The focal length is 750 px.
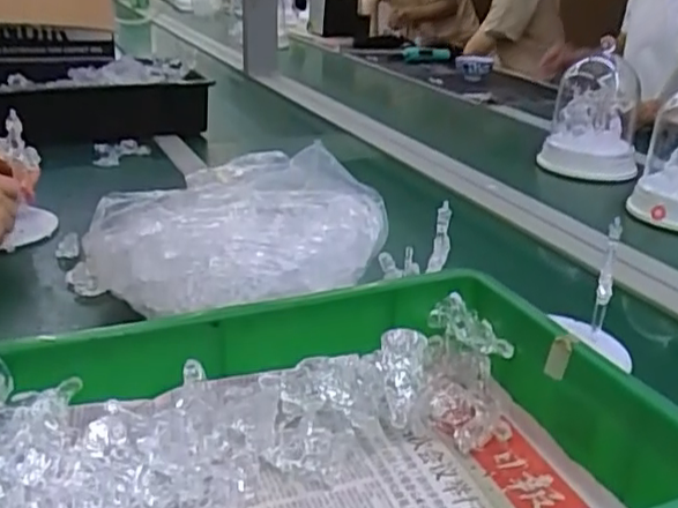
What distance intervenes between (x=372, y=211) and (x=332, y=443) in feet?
0.825

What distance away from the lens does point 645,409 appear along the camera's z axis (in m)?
0.421

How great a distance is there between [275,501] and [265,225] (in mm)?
254

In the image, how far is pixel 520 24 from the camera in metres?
2.013

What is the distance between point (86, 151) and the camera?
1.244 metres

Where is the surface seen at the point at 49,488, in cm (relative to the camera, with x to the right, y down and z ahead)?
(-15.2, 12.3, 39.9)

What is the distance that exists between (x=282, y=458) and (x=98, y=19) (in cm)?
115.7

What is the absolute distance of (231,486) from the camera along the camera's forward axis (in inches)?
17.68

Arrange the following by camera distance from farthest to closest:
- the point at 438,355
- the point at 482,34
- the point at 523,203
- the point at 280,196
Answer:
1. the point at 482,34
2. the point at 523,203
3. the point at 280,196
4. the point at 438,355

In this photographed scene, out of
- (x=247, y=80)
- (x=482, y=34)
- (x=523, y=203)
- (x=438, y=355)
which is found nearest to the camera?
(x=438, y=355)

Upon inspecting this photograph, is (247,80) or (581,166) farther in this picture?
(247,80)

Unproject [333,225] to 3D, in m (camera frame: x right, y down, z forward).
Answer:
(-0.005, -0.025, 0.658)

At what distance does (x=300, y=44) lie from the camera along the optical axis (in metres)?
2.071

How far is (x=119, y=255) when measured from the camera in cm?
68.9

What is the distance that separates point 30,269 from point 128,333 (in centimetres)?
39.2

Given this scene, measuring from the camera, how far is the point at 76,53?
4.713 ft

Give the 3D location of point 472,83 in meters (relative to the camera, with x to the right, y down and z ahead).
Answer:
(0.313, -0.399, 1.743)

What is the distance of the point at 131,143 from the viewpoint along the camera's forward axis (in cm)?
121.2

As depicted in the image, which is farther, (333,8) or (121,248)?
(333,8)

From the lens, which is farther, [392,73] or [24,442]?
[392,73]

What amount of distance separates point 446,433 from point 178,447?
7.11 inches

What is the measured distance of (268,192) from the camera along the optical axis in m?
0.650

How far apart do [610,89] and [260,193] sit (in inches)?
27.04
